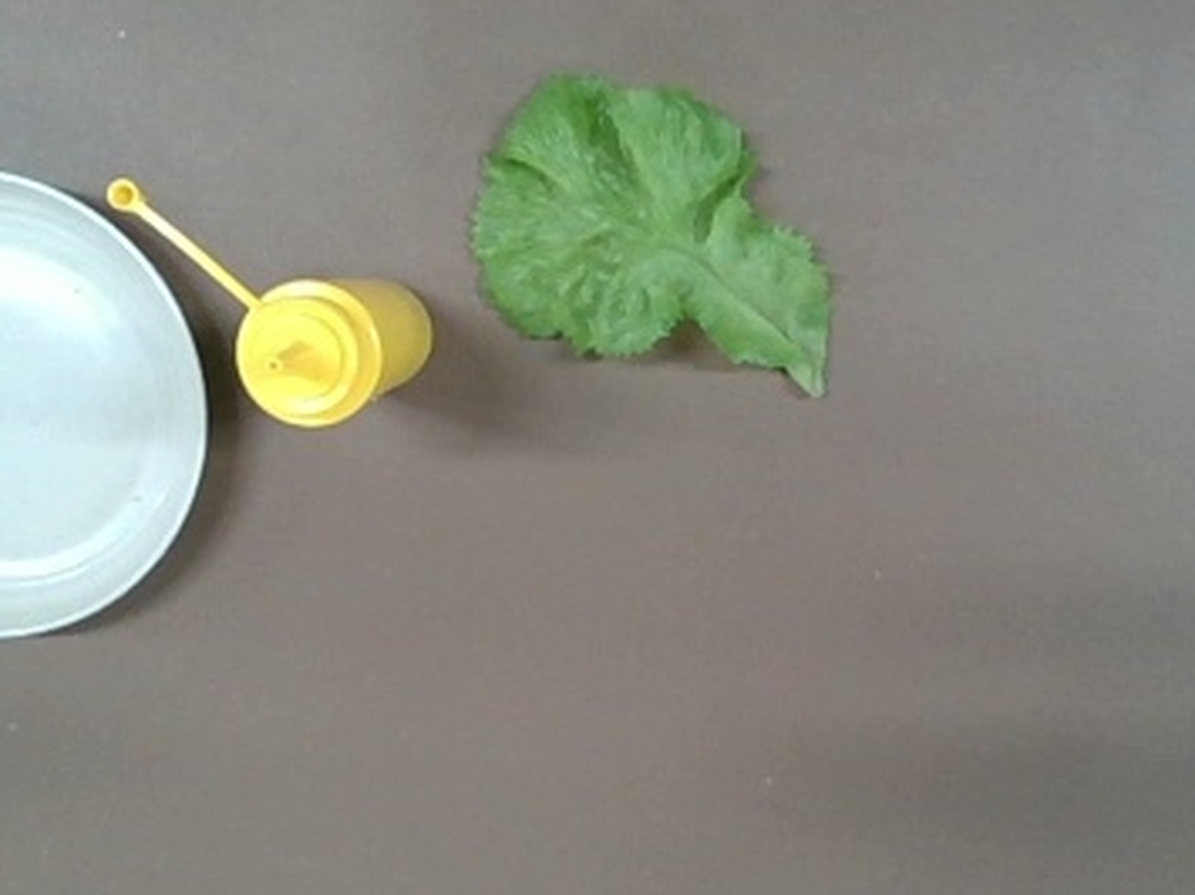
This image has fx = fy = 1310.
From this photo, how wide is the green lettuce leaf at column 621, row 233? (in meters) 0.141 meters
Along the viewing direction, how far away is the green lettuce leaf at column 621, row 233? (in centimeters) 54.5 centimeters
